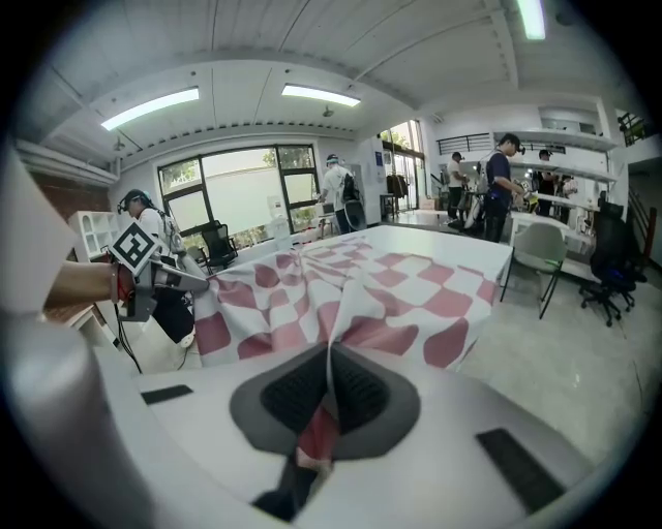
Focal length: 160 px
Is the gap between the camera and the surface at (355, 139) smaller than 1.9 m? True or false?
False

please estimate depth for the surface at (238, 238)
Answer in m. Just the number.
3.09

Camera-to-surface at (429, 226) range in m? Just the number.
3.10

